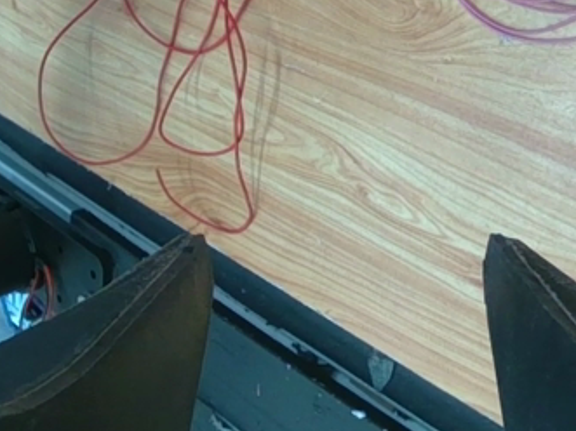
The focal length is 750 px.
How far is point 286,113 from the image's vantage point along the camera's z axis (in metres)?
0.363

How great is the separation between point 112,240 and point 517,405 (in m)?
0.412

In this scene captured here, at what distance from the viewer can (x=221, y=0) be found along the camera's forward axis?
37.4 centimetres

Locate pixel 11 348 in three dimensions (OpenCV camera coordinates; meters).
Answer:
(-0.033, 0.016, 0.094)

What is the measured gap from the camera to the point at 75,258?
1.713ft

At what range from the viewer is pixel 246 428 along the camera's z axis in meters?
0.445

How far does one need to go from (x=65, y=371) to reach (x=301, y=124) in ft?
0.921

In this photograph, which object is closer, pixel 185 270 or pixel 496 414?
pixel 185 270

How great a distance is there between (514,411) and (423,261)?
21.3 centimetres

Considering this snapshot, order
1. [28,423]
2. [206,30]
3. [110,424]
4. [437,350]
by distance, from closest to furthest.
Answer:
[28,423] < [110,424] < [437,350] < [206,30]

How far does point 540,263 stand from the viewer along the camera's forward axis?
0.391ft

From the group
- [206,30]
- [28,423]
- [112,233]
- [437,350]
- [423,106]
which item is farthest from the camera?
[112,233]

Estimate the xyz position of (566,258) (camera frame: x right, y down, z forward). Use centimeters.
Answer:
(10.7, 1.6, 28.0)

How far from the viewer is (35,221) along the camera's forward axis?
0.546m

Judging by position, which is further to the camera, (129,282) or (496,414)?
(496,414)

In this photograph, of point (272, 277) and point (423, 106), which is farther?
point (272, 277)

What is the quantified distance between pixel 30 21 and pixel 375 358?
1.055 feet

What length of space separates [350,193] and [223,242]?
0.102 metres

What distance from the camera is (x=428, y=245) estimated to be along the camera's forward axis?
324 millimetres

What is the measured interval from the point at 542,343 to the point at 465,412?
267mm

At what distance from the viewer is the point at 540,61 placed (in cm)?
26.6

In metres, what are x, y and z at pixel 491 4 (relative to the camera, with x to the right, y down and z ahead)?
(0.077, -0.080, 0.273)

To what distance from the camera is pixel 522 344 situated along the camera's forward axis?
0.360ft
